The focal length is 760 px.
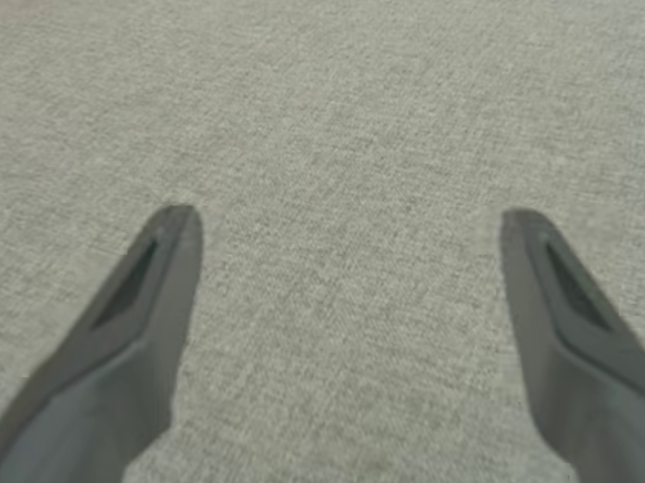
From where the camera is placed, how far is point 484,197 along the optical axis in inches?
7.25

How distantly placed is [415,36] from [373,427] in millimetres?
148

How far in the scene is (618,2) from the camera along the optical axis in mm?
264

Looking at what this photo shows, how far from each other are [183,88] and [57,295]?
8.6 centimetres

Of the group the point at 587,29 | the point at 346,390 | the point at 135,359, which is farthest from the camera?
the point at 587,29

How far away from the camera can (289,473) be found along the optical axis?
0.141 meters

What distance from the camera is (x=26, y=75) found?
0.256m

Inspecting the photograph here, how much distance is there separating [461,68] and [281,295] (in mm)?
102

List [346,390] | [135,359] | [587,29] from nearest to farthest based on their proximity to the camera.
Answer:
[135,359] → [346,390] → [587,29]

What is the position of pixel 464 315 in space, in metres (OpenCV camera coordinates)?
(0.030, 0.015, 0.160)

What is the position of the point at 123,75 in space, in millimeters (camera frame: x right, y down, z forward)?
(-66, -55, 247)

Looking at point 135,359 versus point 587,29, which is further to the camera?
point 587,29

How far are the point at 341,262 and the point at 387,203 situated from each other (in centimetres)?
2.2

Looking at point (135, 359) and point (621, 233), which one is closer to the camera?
point (135, 359)

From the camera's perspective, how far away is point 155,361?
8.6 centimetres

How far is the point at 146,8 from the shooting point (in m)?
0.286

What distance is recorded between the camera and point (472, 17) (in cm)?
25.9

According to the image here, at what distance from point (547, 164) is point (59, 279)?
0.123 metres

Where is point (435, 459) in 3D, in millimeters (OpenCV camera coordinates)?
(20, 39, 139)

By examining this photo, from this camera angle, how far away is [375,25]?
25.7 cm

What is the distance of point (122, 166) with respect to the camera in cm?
21.0

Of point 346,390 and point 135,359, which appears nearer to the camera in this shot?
point 135,359

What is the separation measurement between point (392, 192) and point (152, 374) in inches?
4.46
